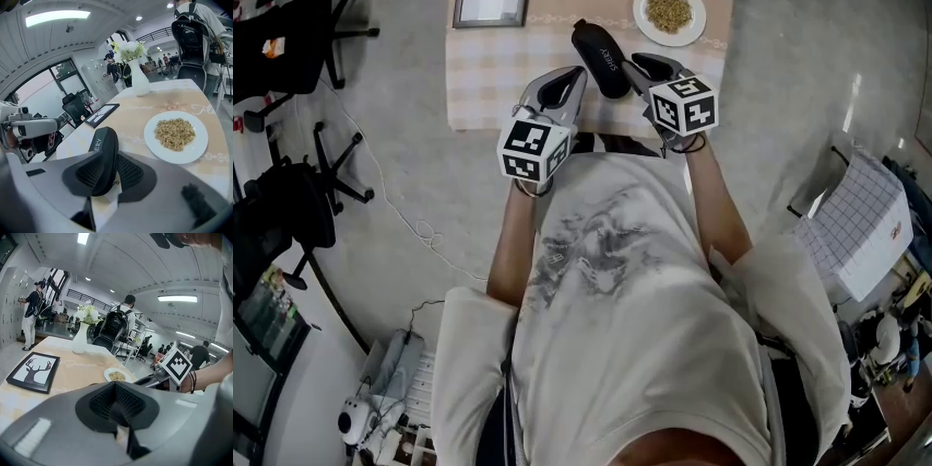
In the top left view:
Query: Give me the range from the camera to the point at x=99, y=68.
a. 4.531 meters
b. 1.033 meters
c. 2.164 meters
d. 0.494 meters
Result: c
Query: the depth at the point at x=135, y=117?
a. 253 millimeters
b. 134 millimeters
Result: a
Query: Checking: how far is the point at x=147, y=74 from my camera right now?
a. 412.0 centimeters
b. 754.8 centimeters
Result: a
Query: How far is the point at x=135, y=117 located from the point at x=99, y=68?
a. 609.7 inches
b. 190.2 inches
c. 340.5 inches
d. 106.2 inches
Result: d
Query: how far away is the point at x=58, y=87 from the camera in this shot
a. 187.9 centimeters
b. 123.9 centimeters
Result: a
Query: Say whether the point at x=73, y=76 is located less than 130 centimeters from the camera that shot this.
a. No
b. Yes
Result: a
